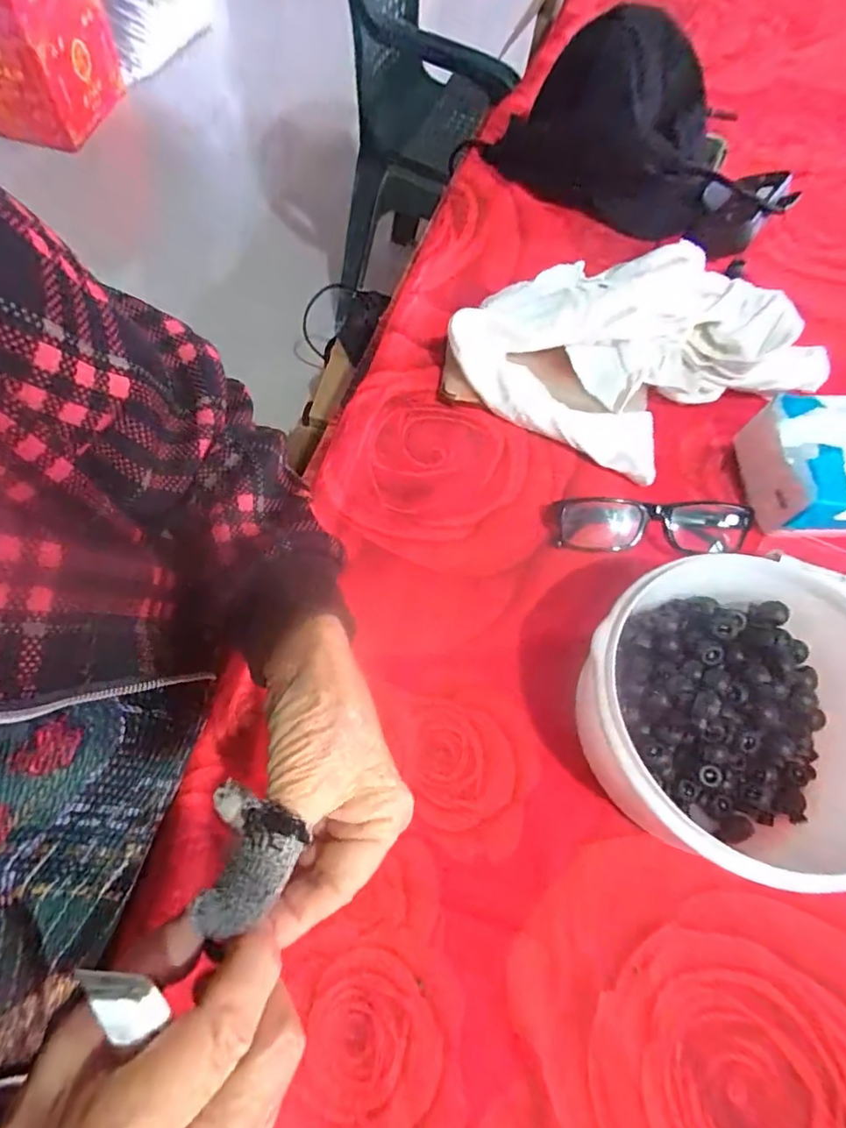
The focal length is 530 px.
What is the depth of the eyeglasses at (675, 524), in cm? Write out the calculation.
Edge pixels: (552, 522), (753, 525)
True span ≈ 14.2 cm
Apparent span = √((753 - 552)² + (525 - 522)²) = 201 px
Depth = focal length × true span / apparent span = 530 × 14.2 / 201 = 37.4 cm
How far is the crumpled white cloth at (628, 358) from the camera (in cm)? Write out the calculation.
Edge pixels: (527, 431), (779, 290)
True span ≈ 22.3 cm
Apparent span = √((779 - 527)² + (431 - 290)²) = 289 px
Depth = focal length × true span / apparent span = 530 × 22.3 / 289 = 40.9 cm
